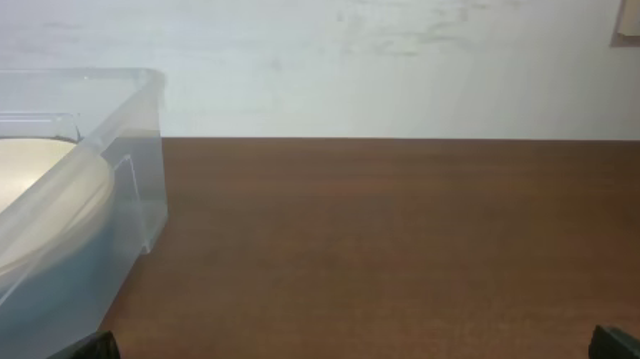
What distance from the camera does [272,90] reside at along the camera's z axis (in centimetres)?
60.8

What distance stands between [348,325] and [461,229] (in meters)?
0.163

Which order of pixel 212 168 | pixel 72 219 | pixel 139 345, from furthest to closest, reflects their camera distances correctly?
pixel 212 168
pixel 139 345
pixel 72 219

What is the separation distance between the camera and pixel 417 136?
62.6 cm

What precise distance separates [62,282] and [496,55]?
0.519 metres

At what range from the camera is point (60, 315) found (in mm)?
281

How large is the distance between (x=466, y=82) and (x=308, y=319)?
390 millimetres

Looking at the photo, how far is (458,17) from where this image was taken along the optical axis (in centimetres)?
55.2

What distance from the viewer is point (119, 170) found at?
1.117ft

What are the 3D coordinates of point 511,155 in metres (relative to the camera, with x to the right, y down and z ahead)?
(0.242, -0.031, 0.573)

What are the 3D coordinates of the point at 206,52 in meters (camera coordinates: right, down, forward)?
(-0.141, -0.159, 0.591)

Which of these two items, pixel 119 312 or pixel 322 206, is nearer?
pixel 119 312

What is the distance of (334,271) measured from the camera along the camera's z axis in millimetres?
385

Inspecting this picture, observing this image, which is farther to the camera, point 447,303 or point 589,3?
point 589,3

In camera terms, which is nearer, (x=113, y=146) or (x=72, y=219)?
(x=72, y=219)

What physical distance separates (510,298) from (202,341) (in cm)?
23.1

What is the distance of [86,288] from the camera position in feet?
1.028

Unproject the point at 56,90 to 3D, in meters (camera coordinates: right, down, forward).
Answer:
(-0.234, -0.079, 0.424)

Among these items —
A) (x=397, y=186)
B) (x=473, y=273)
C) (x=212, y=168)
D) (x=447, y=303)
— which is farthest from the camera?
(x=212, y=168)

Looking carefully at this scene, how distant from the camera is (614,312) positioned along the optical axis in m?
0.333

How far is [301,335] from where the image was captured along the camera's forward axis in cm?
32.5

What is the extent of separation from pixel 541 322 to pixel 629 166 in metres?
0.323

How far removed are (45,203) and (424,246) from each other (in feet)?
0.960
